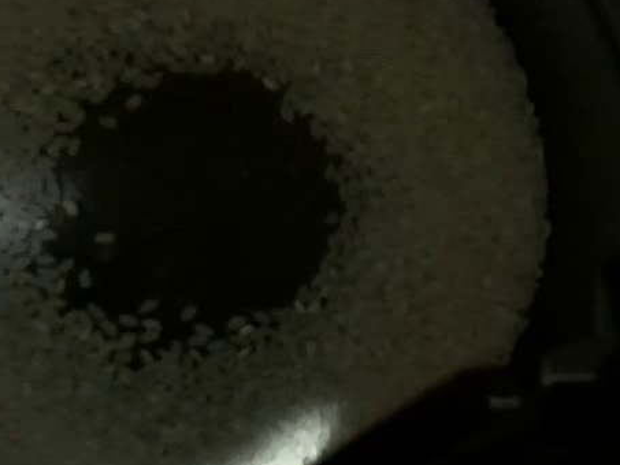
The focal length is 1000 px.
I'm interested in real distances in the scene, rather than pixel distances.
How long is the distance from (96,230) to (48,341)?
2.7cm

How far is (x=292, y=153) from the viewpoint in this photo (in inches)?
8.27

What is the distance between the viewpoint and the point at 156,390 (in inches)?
8.86

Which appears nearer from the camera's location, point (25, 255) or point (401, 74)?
point (401, 74)

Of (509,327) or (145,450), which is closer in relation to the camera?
(509,327)

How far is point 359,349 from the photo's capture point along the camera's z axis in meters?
0.216

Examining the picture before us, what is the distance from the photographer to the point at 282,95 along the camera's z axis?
0.678 ft

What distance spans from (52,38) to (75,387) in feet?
0.242

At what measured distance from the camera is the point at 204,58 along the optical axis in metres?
0.207

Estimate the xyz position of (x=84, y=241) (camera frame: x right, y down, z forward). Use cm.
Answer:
(-4.6, 0.2, 22.0)

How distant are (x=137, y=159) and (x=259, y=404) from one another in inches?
2.28

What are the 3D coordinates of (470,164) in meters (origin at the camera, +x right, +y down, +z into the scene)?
(0.032, -0.014, 0.201)

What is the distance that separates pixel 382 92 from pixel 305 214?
0.031 m

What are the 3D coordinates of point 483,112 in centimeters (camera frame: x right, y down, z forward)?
(3.5, -2.4, 19.7)

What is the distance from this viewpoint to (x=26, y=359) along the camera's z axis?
22.7 cm

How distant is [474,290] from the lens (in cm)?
20.7

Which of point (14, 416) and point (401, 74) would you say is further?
point (14, 416)

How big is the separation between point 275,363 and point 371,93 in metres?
0.062

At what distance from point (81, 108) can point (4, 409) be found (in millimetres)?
68

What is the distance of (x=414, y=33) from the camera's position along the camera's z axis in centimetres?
19.6

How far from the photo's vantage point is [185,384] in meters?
0.224
